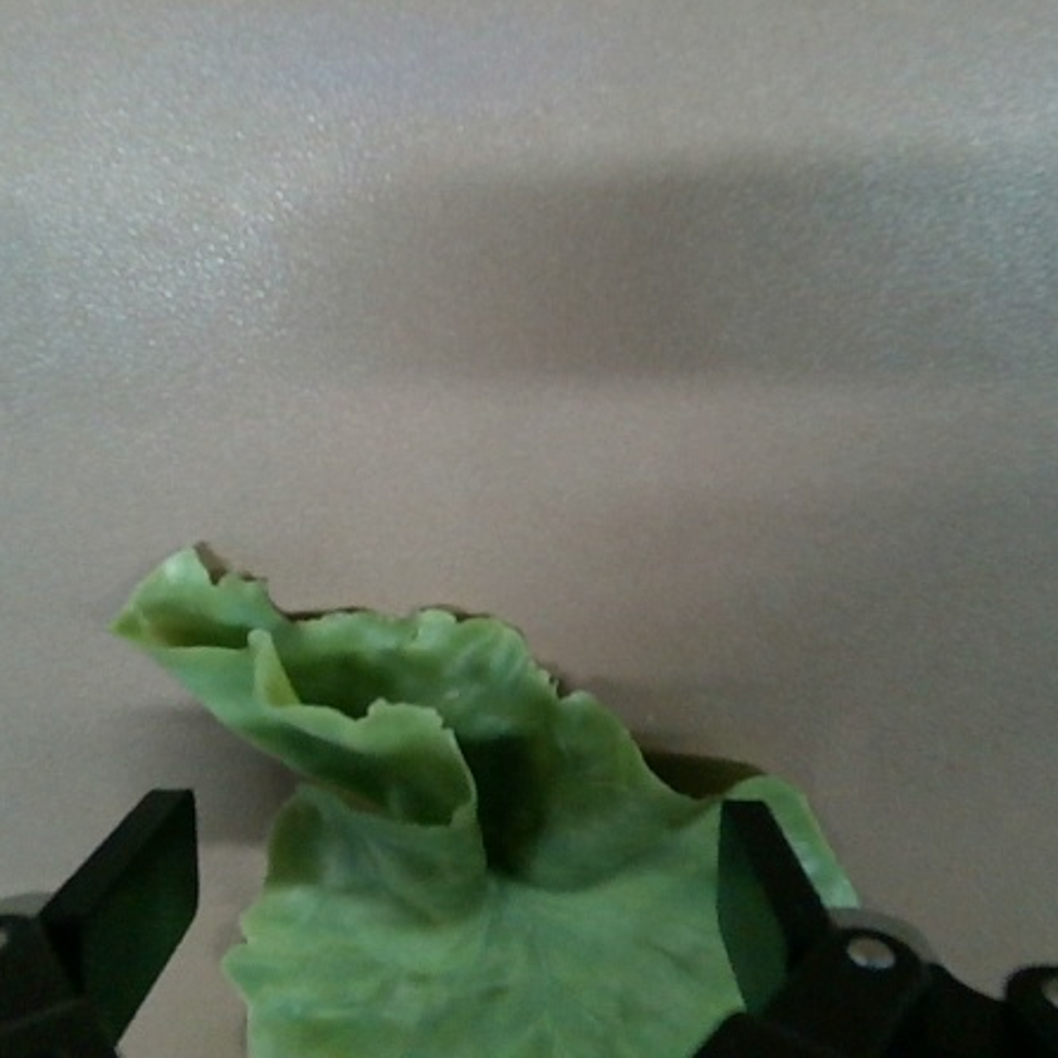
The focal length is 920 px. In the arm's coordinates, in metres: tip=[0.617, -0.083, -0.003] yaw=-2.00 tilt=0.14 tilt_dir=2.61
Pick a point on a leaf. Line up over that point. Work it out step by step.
Leaf: at (490, 885)
Where the gripper would land: (458, 846)
Gap right in the picture ≈ 0.005 m
Gap up in the picture ≈ -0.006 m
Picture right, in the arm's axes = (cos(yaw), sin(yaw)) = (cos(-2.00), sin(-2.00)) = (-0.416, -0.909)
Picture up, in the arm's axes = (-sin(yaw), cos(yaw)) = (0.909, -0.416)
Move = gap right × picture right + gap up × picture up = 0.005 × (-0.416, -0.909) + (-0.006) × (0.909, -0.416) = (-0.008, -0.002) m
Target = tip + move = (0.617, -0.083) + (-0.008, -0.002) = (0.609, -0.085) m
Distance to move = √((-0.008)² + (-0.002)²) = 0.008 m
Lined up before moving (within 0.02 m)? 0.008 < 0.02, so yes
